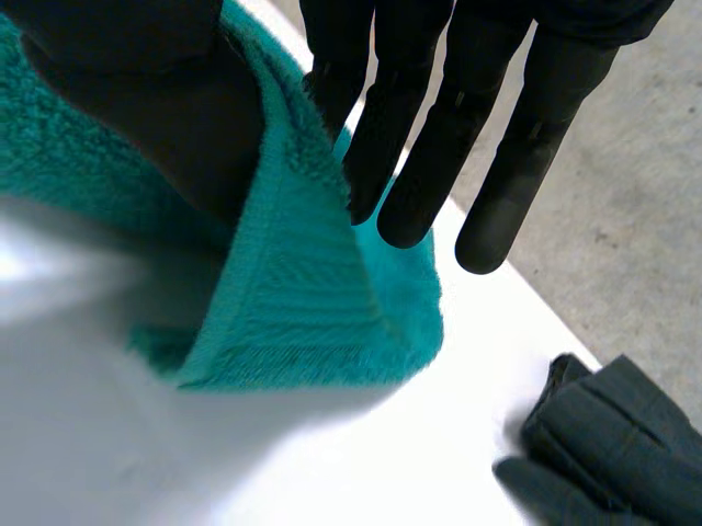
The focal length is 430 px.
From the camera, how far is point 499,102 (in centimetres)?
55.9

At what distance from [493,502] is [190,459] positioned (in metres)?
0.148

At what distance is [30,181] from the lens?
0.443ft

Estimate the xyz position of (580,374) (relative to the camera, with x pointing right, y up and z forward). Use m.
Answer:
(0.186, -0.092, 0.343)

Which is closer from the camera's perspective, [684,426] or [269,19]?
[684,426]

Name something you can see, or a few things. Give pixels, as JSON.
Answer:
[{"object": "towel", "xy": [297, 318]}]

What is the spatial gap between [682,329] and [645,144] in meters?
0.229

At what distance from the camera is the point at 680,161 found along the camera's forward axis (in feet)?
1.610

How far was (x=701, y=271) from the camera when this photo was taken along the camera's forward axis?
0.502 meters

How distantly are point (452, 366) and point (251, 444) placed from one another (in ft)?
0.517

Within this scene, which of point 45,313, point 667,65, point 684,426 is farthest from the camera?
point 667,65

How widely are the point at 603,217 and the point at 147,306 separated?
1.817 feet

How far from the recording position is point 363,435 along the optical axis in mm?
171

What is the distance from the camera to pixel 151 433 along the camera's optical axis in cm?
11.6

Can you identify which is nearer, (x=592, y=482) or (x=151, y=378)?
(x=151, y=378)

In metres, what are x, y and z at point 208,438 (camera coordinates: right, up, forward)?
(-0.041, -0.053, 0.126)

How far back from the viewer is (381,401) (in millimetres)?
192

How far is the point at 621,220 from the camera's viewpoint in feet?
1.728
